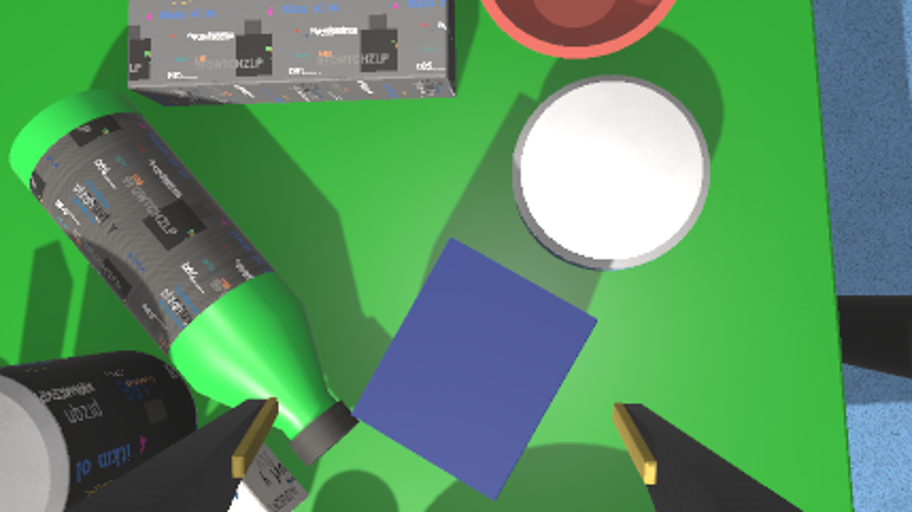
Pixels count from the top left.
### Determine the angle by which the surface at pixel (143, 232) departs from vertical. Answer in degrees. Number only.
78

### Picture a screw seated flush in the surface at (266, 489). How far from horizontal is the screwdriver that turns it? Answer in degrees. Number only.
1

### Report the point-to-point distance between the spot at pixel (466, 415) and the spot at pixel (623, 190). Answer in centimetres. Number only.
12

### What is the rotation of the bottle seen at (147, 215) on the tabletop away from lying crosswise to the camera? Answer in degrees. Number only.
48

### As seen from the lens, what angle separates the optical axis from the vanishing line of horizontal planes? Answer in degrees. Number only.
83

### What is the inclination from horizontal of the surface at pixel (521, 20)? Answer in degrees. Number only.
58

